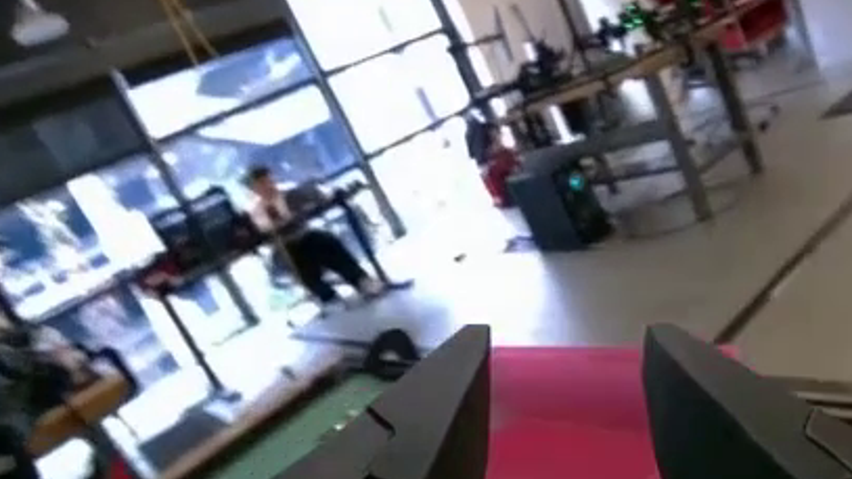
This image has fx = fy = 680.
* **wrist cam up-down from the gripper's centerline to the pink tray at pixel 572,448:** down: 25 cm
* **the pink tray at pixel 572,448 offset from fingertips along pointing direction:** 31 cm
